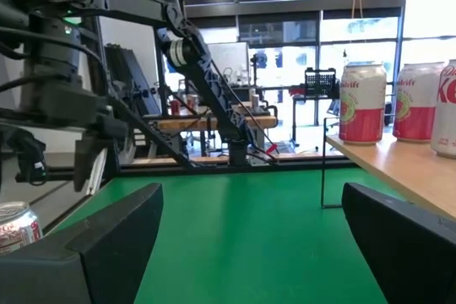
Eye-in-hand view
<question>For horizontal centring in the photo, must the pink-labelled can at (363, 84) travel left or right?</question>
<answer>left</answer>
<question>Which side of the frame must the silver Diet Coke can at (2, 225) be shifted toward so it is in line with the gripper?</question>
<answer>right</answer>
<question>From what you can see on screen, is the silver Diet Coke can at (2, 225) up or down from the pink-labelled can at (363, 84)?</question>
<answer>down</answer>
